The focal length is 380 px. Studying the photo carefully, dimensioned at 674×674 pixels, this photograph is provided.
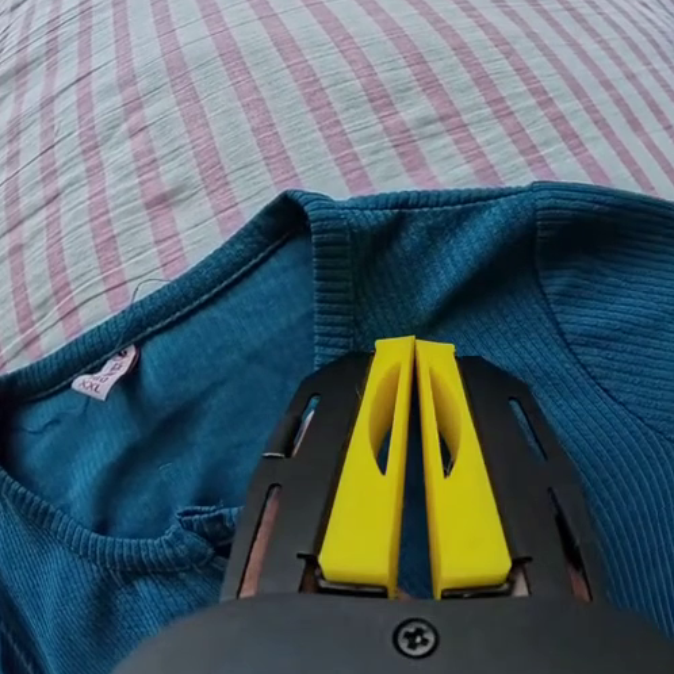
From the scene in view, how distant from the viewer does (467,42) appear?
239 millimetres

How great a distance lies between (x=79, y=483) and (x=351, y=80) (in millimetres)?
316

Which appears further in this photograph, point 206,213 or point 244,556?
point 206,213

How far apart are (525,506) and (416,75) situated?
0.922 ft

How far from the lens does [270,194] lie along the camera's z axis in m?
0.22

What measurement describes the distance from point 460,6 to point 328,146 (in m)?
0.20

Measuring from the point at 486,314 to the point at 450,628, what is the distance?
180 millimetres

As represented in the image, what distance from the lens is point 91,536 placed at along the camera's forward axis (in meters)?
0.19

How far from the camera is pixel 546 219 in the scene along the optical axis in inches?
7.72

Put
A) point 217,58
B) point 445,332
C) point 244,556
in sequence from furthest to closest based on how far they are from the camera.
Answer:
point 217,58 > point 445,332 > point 244,556

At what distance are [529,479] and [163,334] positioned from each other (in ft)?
0.65

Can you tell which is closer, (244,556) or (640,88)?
(244,556)

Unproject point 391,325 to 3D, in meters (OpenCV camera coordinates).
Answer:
(0.029, -0.006, 0.205)

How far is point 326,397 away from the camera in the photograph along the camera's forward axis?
0.330 ft

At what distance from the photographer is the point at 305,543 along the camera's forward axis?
0.219ft

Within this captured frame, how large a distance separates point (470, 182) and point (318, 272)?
117mm

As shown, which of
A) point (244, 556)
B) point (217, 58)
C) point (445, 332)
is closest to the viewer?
point (244, 556)

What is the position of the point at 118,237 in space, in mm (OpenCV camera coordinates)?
(-142, -63, 223)

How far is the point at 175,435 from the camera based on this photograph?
20.2 cm

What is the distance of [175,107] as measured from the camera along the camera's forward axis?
237 millimetres

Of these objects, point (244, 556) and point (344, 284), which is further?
point (344, 284)

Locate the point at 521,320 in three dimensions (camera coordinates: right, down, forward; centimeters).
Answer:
(10.4, -1.0, 19.9)

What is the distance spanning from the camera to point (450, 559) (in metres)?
0.06
